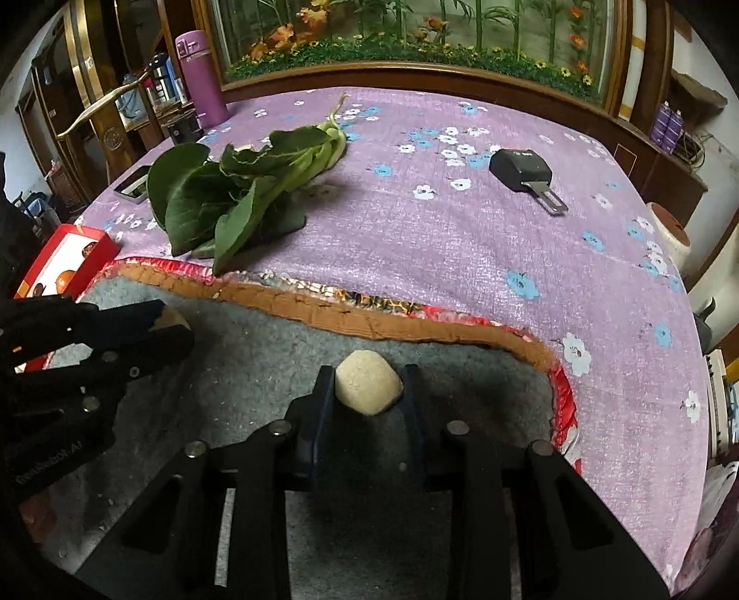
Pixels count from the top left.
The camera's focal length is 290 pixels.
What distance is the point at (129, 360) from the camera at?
The camera is 82 millimeters from the point at (129, 360).
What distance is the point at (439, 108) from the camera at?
The camera is 323 millimeters from the point at (439, 108).
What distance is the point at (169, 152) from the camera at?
The camera is 146 millimeters from the point at (169, 152).
